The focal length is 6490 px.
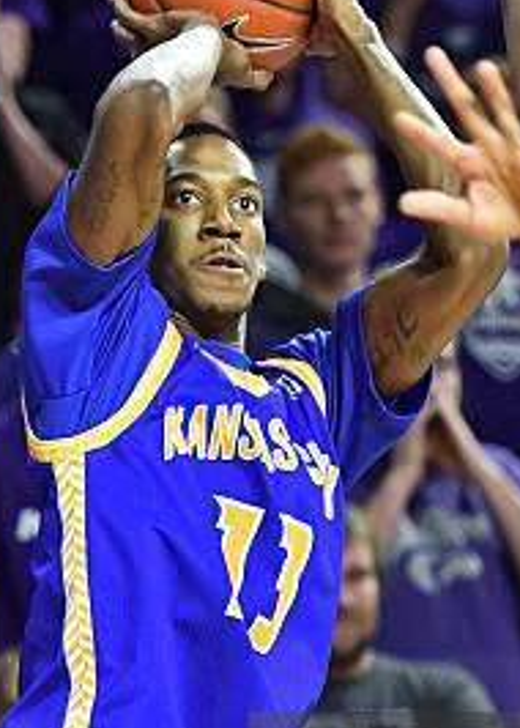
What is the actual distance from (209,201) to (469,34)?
10.4 m

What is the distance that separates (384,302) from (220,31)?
2.08ft

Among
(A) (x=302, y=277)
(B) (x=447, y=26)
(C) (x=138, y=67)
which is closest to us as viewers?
(C) (x=138, y=67)

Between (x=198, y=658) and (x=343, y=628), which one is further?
(x=343, y=628)

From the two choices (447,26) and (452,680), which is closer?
(452,680)

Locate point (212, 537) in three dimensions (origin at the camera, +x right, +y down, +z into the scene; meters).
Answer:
(-0.08, 0.29, 10.77)

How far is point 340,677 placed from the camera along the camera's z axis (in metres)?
15.3

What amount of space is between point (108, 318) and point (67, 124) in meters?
9.03

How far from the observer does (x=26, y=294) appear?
35.2 ft

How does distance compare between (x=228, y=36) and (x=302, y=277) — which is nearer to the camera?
(x=228, y=36)

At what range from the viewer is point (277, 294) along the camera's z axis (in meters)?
17.2

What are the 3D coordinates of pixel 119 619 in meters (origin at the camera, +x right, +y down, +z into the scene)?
(-0.23, 0.42, 10.61)

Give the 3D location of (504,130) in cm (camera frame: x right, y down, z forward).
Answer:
(34, -32, 893)

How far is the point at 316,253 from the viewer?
1776 cm

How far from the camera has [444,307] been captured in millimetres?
11455

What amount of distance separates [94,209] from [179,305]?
2.45ft

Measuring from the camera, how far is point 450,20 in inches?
851

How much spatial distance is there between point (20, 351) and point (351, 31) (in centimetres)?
110

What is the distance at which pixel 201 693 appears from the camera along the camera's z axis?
35.1 ft

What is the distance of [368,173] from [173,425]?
22.9 ft

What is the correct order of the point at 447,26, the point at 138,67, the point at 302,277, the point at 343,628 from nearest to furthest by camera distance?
the point at 138,67 < the point at 343,628 < the point at 302,277 < the point at 447,26

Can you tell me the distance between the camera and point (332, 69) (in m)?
20.8

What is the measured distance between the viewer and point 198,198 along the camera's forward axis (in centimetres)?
1121
